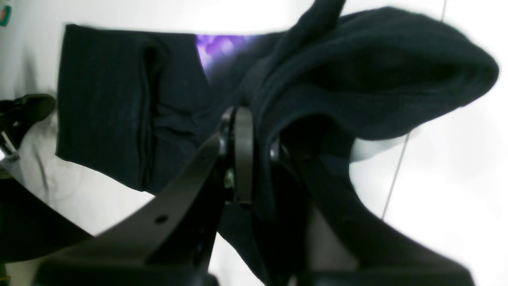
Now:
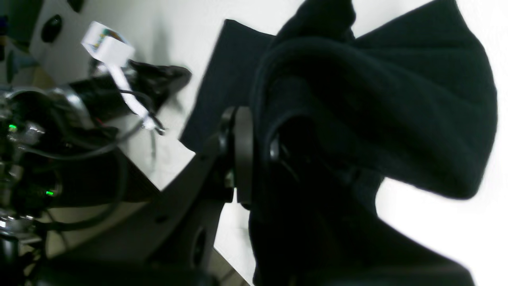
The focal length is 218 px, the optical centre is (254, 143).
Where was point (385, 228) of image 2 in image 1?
on the gripper
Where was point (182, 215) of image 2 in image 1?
on the gripper
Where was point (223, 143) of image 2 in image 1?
on the gripper
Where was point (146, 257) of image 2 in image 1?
on the gripper
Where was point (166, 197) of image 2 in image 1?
on the gripper
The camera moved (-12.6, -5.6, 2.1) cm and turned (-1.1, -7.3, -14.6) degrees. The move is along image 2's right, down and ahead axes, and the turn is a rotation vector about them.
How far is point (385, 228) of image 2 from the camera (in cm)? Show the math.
Match in image 1: it moves with the camera, so can't triangulate
Depth ~ 5.6 cm
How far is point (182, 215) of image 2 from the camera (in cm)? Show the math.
Match in image 1: it moves with the camera, so can't triangulate
Depth ~ 5.8 cm
